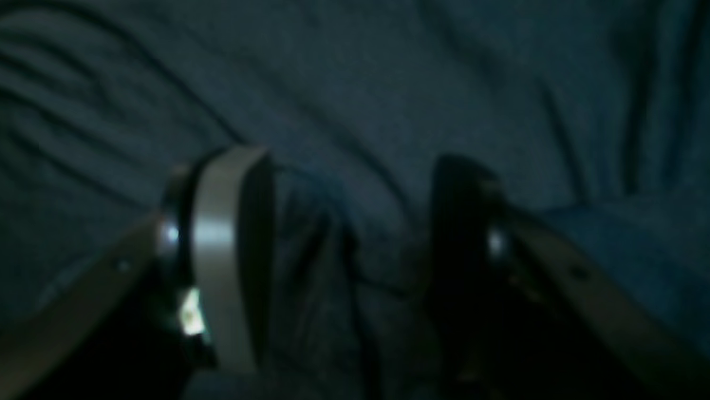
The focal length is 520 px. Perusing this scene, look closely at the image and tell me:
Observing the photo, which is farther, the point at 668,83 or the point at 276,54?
the point at 276,54

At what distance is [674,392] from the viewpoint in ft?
0.183

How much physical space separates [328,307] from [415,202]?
5.1cm

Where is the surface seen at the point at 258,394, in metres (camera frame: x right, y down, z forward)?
(-0.037, 0.075, 0.198)

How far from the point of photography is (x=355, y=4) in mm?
207

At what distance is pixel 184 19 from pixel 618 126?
0.188 meters

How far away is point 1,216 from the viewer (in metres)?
0.291

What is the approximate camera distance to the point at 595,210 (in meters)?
0.161

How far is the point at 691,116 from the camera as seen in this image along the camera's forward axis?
0.500 ft

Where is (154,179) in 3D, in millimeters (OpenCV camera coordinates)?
(-95, -10, 243)

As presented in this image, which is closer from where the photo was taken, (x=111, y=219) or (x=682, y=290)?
(x=682, y=290)

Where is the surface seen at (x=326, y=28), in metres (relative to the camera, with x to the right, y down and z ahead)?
(-0.012, -0.070, 0.214)

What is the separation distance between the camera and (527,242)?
84 millimetres

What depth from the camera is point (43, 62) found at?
0.942 ft

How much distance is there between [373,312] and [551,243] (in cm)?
11.3

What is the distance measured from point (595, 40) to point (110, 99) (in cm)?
22.1

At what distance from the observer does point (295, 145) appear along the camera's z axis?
0.212 meters

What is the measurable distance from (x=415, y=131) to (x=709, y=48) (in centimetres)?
9.1

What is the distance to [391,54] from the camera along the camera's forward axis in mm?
200

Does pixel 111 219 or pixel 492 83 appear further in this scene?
pixel 111 219

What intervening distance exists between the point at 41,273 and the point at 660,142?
298mm
